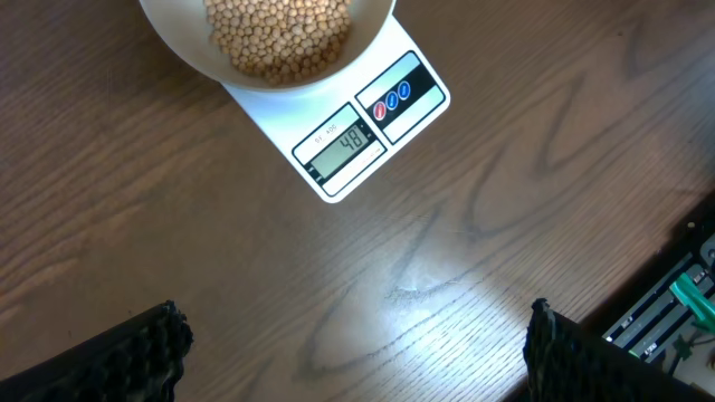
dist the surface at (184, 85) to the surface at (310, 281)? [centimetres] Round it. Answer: 21
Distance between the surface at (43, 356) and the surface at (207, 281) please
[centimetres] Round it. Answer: 15
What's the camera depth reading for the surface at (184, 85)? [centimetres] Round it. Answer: 32
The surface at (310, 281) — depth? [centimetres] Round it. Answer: 34
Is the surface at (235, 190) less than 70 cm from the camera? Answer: Yes
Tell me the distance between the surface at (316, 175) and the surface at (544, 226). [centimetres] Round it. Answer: 23
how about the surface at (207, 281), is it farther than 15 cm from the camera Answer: Yes
